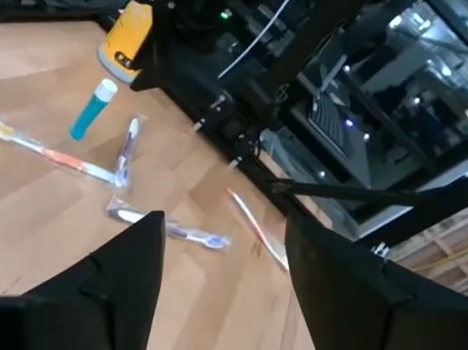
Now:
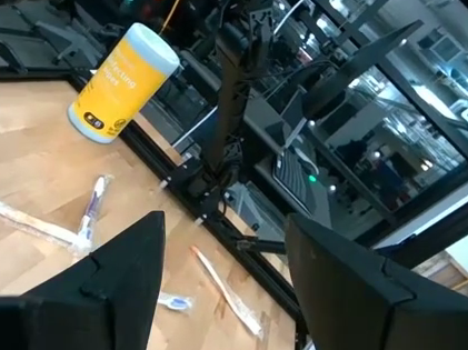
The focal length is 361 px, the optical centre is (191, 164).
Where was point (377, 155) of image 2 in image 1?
[417, 100]
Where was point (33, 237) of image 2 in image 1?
[72, 175]
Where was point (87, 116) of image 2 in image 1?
[117, 56]
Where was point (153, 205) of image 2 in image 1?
[188, 147]
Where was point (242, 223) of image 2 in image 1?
[277, 167]
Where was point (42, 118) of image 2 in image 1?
[73, 58]
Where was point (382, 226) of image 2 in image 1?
[417, 175]
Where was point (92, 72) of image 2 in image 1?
[120, 12]
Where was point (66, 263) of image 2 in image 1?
[105, 201]
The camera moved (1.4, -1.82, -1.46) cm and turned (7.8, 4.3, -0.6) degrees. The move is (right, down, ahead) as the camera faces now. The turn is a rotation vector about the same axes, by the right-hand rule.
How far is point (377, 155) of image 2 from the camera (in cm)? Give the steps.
In image 1: (417, 100)
Lens distortion: small
With the camera's turn undone = (417, 100) rotated by (-7.8, -4.3, 0.6) degrees = (379, 154)
Disparity in x = 379 - 377 = 2 px, too small to triangulate
Estimated depth ≈ 348.0 cm
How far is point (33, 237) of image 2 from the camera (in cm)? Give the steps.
In image 1: (72, 175)
Lens distortion: small
With the camera's turn undone = (72, 175) rotated by (-7.8, -4.3, 0.6) degrees = (39, 224)
Disparity in y = 224 - 237 = -13 px
Pixels from centre = 224 - 164 = 60 px
Depth = (focal length · move down - pixels from centre · move ahead) / disparity = (361 · (-1.82) - 60 · (-1.46)) / (-13) = (-657.02 - (-87.6)) / (-13) = -569.42 / (-13) = 43.8 cm
